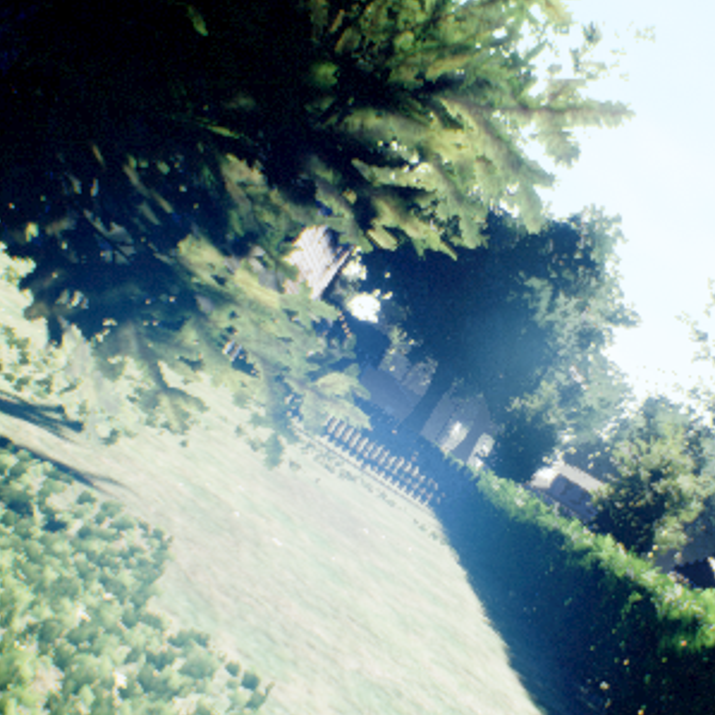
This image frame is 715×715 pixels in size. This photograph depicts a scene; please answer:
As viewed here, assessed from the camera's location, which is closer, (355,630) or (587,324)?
(355,630)

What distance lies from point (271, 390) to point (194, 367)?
3.82 feet

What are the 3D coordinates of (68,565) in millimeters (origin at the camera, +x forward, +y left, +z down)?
(3967, 1388, 1042)

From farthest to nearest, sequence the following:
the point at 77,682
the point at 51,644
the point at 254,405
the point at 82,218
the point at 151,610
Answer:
1. the point at 254,405
2. the point at 82,218
3. the point at 151,610
4. the point at 51,644
5. the point at 77,682

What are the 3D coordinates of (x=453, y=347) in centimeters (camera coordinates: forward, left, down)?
(6062, -786, -57)

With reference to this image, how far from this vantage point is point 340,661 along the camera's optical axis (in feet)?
16.7

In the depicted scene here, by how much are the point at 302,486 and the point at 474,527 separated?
10.0 m

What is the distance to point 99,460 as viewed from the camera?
643cm

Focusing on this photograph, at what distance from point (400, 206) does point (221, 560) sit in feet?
9.34

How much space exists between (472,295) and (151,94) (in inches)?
2174

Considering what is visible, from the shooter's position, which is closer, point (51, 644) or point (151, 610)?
point (51, 644)

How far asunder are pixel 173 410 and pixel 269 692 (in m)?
2.04

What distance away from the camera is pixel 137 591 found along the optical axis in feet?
13.9

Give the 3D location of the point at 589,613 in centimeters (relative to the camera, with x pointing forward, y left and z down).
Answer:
(960, -309, 342)

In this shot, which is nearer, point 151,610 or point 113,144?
point 151,610

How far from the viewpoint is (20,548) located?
3.87 meters

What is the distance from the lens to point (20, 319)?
35.3ft

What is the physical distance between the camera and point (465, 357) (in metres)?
63.9

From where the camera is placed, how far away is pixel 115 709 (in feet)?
9.74

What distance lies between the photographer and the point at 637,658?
7561 mm

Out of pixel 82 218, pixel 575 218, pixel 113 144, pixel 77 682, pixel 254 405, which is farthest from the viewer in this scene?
pixel 575 218

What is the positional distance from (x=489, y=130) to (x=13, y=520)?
3609 millimetres

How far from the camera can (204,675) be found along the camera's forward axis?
3725mm
